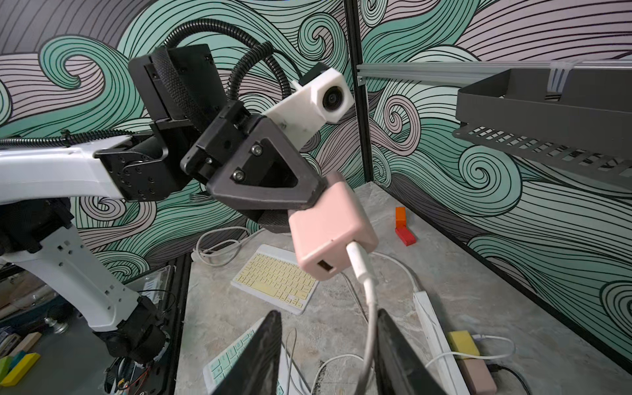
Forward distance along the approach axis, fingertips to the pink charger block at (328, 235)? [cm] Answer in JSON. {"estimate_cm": 3.1}
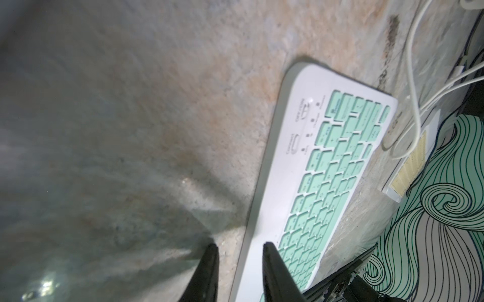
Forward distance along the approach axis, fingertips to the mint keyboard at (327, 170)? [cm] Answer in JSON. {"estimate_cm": 4.6}
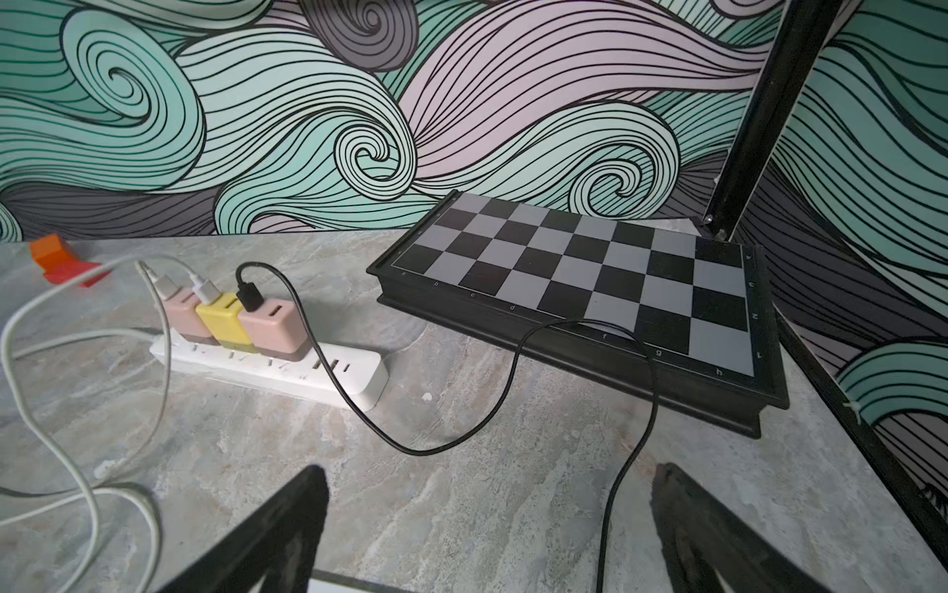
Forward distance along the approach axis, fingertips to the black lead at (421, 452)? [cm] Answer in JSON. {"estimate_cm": 10.9}
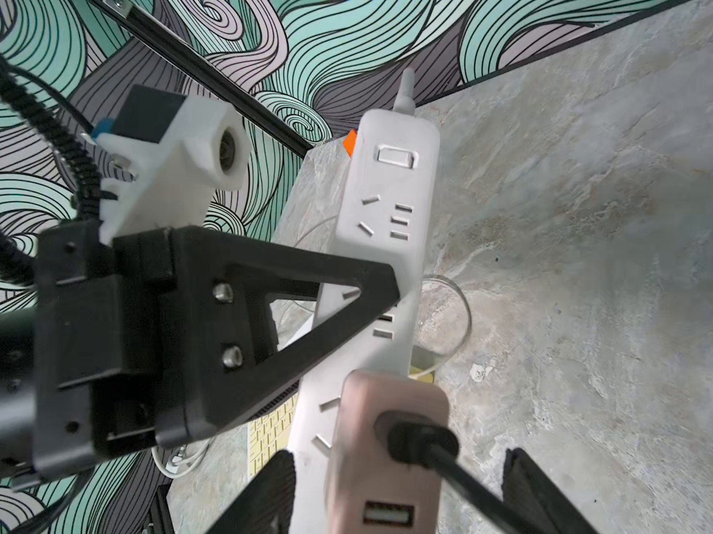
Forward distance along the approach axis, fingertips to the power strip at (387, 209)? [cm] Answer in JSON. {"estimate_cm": 8.2}
